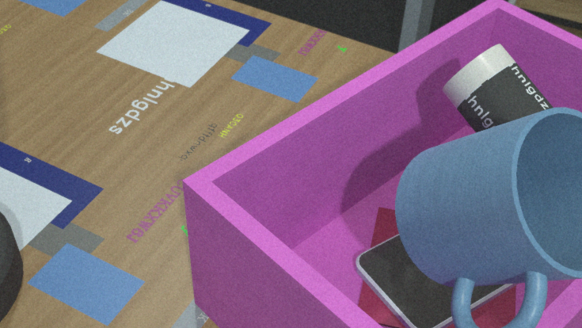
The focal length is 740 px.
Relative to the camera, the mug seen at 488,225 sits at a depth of 343 millimeters.
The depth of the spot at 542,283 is 340 millimeters.
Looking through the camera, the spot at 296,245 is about 535 millimeters away.
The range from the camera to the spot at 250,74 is 687 millimeters.
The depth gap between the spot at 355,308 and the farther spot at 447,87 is 111 millimeters.
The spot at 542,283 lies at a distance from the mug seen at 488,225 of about 36 millimeters.
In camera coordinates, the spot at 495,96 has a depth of 452 millimeters.
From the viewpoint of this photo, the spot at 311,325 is 381 millimeters away.
